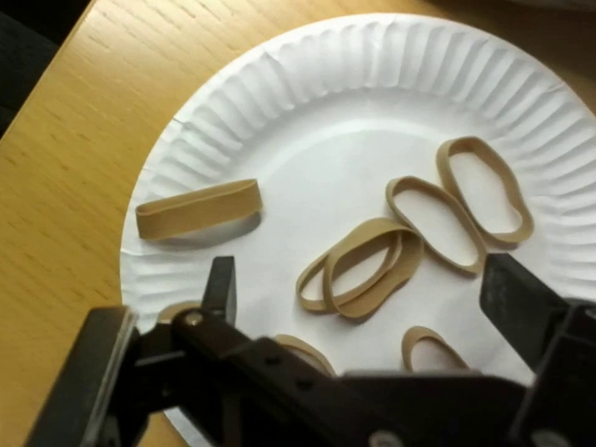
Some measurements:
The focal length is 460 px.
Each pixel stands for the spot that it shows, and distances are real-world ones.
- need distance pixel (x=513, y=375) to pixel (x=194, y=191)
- Around 0.171 m, point to point.
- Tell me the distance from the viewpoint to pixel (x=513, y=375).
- 0.217 m.
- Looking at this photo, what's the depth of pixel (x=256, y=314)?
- I'd say 0.216 m.
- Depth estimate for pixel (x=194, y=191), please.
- I'd say 0.204 m.
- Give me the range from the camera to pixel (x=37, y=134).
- Around 0.212 m.
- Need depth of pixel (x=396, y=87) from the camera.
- 0.204 m.
